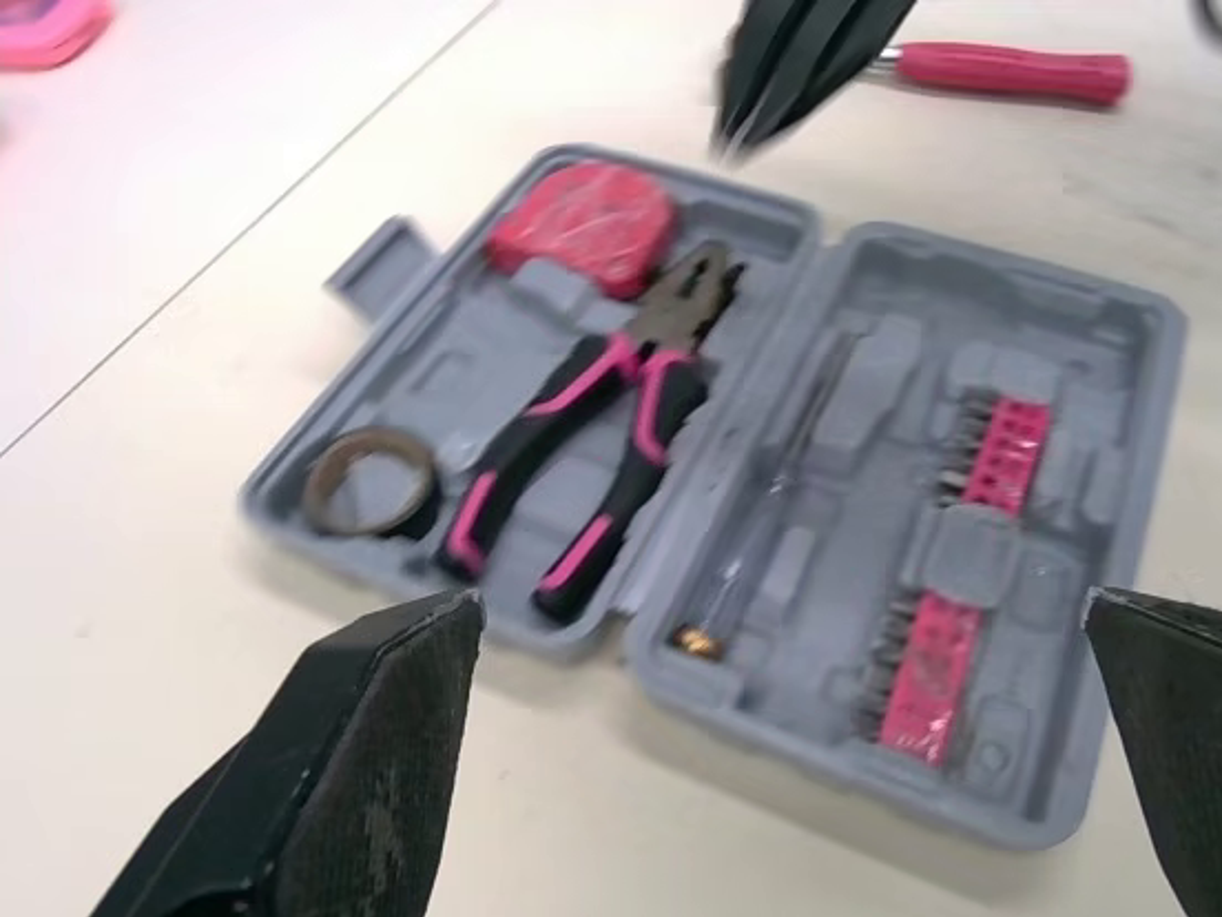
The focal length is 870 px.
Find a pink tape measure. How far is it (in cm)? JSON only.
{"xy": [587, 224], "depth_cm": 31.7}
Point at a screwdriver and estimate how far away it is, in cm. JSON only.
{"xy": [782, 481], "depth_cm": 26.3}
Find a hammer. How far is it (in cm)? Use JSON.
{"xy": [1010, 74], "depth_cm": 38.6}
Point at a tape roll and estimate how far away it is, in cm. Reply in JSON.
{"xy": [366, 481], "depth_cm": 26.7}
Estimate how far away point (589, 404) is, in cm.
27.9
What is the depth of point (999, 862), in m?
0.212
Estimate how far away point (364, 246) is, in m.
0.291
